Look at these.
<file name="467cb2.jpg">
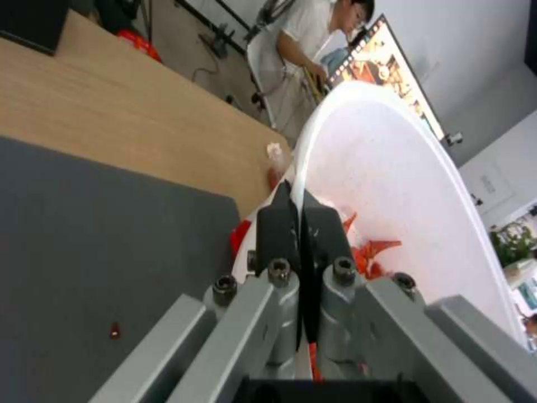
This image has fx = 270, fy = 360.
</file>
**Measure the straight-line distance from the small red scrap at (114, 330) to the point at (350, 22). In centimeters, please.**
Best guess: 209.0 cm.

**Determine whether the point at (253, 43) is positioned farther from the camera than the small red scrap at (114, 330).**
Yes.

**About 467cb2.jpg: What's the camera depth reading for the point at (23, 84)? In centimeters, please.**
I'd say 37.7 cm.

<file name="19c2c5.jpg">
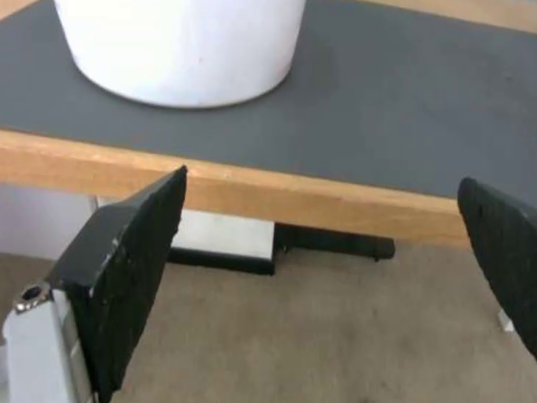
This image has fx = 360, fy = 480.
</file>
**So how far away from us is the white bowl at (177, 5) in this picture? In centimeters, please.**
Roughly 22.6 cm.

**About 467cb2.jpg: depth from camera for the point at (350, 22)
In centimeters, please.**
I'd say 193.9 cm.

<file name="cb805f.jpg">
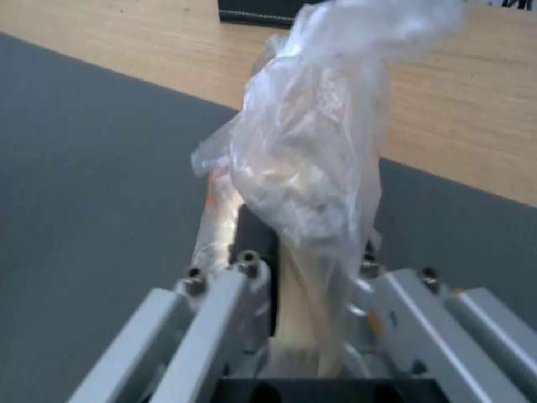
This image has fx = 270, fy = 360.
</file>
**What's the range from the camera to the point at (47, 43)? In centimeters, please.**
Depth: 30.3 cm.

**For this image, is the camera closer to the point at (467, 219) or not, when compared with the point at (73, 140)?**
Yes.

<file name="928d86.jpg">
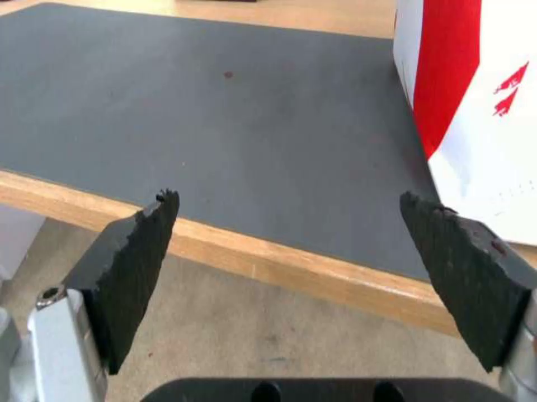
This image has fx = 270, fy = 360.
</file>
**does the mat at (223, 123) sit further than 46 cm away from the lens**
No.

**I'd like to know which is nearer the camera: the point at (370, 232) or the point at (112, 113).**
That's the point at (370, 232).

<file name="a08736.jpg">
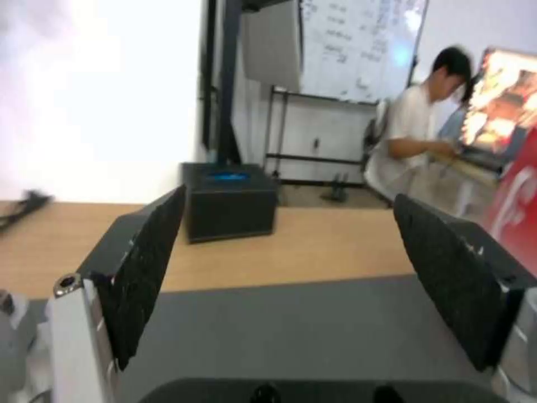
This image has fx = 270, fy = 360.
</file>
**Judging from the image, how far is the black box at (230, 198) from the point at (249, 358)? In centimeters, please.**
About 25.6 cm apart.

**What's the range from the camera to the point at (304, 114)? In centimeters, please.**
Its depth is about 325.9 cm.

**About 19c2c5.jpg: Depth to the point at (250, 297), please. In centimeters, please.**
Maybe 118.0 cm.

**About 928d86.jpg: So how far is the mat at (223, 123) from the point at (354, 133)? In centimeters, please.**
I'd say 15.8 cm.

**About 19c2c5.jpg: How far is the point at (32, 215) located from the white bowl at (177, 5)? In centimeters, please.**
Close to 120.9 cm.

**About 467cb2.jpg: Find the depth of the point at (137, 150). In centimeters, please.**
The depth is 47.4 cm.

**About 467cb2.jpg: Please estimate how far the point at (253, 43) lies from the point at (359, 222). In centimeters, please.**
Approximately 209.6 cm.

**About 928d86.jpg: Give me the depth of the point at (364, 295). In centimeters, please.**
Around 20.3 cm.

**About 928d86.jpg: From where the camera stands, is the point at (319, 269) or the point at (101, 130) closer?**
The point at (319, 269) is closer.

